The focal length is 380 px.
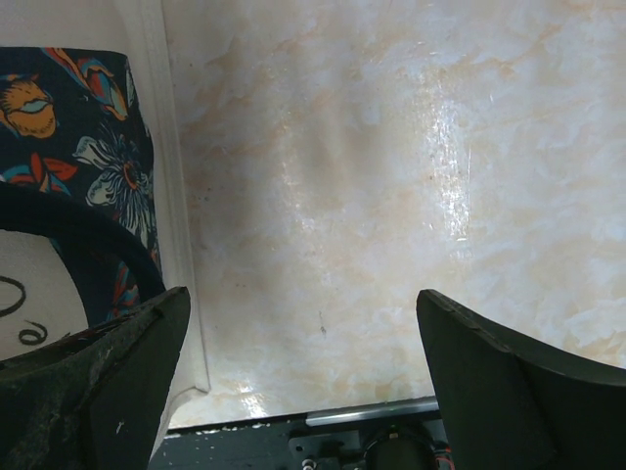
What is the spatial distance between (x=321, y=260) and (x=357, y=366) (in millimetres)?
104

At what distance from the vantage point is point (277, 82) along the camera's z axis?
0.252 m

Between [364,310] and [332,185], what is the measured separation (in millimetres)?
106

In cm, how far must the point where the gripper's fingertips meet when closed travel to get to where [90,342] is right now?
7.7

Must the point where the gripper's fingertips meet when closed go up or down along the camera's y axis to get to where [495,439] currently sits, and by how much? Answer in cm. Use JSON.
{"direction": "down", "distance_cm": 2.7}

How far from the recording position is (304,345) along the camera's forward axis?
328 millimetres

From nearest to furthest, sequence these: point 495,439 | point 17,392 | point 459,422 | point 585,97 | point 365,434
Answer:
point 17,392
point 495,439
point 459,422
point 585,97
point 365,434

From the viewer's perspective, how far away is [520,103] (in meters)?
0.240

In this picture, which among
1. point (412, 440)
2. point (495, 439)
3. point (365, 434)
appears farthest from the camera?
point (365, 434)

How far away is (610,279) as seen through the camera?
10.87 inches

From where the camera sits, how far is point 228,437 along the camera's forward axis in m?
0.376

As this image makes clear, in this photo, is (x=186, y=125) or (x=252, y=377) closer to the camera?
(x=186, y=125)

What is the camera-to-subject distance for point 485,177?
0.260 metres

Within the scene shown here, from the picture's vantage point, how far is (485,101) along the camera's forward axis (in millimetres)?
242

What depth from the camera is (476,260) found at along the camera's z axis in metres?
0.283

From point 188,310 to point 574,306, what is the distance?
28.5 cm

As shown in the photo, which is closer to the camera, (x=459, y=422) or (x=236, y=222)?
(x=459, y=422)

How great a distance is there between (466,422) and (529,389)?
0.118 ft

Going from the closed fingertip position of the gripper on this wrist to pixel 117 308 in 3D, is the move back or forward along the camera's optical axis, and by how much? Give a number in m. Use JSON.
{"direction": "forward", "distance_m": 0.023}

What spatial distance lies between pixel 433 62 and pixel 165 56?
6.88 inches

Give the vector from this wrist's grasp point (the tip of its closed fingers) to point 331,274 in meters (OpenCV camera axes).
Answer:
(0.018, 0.008, 0.151)

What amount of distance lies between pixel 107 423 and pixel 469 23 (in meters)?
0.263

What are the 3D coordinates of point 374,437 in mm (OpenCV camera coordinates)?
(54, 175, 335)

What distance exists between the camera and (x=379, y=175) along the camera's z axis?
0.268 m

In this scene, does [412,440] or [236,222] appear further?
[412,440]

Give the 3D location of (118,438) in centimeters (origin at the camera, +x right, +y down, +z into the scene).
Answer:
(-4.8, 4.9, 9.3)

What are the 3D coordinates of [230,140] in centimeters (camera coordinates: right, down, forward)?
(-5.8, -6.9, 27.0)
